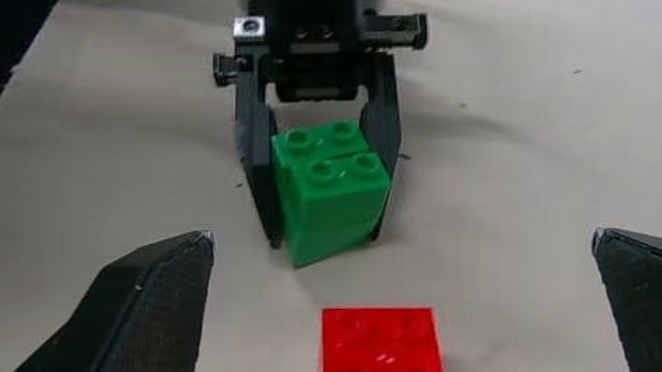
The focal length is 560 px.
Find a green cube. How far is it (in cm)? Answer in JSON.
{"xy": [333, 181], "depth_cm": 18.1}
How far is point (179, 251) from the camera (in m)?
0.086
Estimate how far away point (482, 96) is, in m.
0.280
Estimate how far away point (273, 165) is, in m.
0.201
